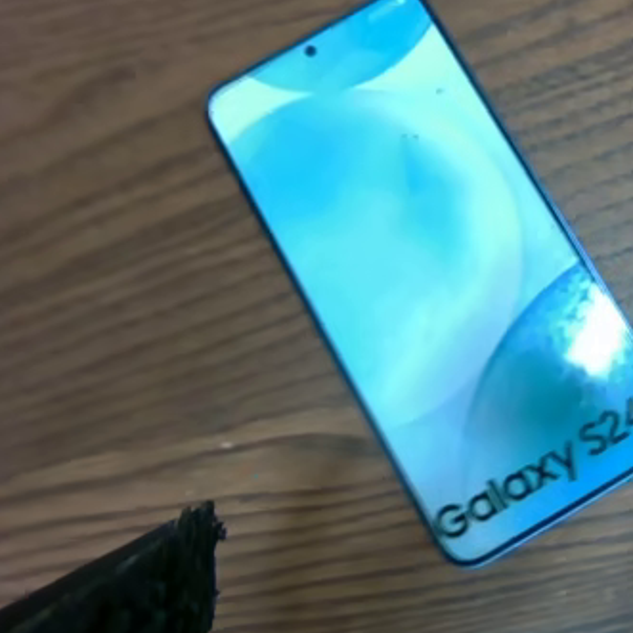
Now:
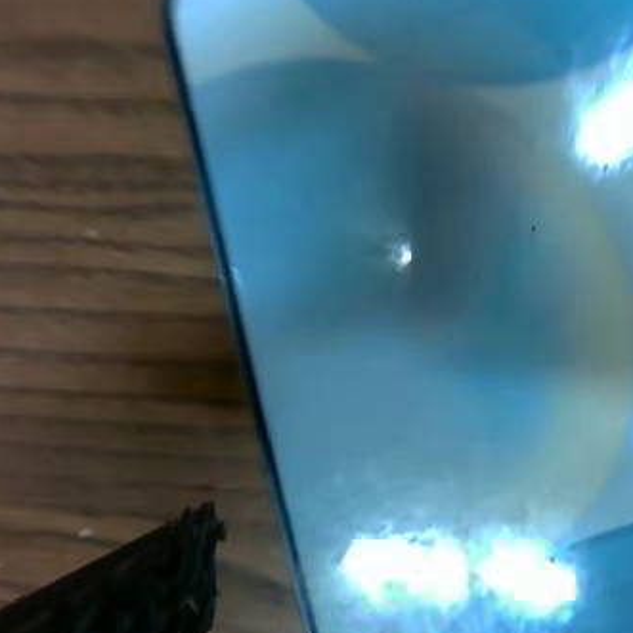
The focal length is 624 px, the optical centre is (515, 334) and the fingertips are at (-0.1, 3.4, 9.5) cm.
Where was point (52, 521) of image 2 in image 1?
[205, 443]
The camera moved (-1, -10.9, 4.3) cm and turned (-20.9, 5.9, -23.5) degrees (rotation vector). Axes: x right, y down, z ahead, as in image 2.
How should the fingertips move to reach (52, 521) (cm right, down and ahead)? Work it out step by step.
Same point in image 1: (205, 443)
Lens distortion: small
With the camera's turn undone = (205, 443) rotated by (20.9, -5.9, 23.5) degrees = (135, 56)
Parallax in y = 56 − 521 = -465 px
Pixels from centre = 56 − 334 = -278 px
Depth = (focal length × move down − pixels from centre × move ahead) ÷ parallax = (624 × (-10.9) − (-278) × 4.3) ÷ (-465) = (-6801.6 − (-1195.4)) ÷ (-465) = -5606.2 ÷ (-465) = 12.1 cm
Right of the camera = (x − centre x) × depth ÷ focal length = (52 − 515) × 12.1 ÷ 624 = -9.0 cm
Down from the camera = (y − centre y) × depth ÷ focal length = (521 − 334) × 12.1 ÷ 624 = 3.6 cm
From the fingertips = (right, down, depth) − fingertips = (-9.0, 3.6, 12.1) − (-0.1, 3.4, 9.5) = (-8.9, 0.2, 2.6) cm
Between the fingers? no
